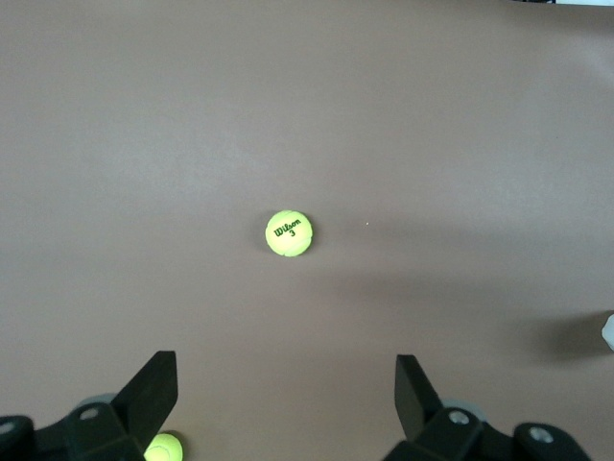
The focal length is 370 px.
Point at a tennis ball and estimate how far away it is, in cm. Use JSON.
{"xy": [289, 232], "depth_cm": 52.9}
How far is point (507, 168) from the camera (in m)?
0.579
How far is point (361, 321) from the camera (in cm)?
60.3
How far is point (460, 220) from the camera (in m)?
0.587
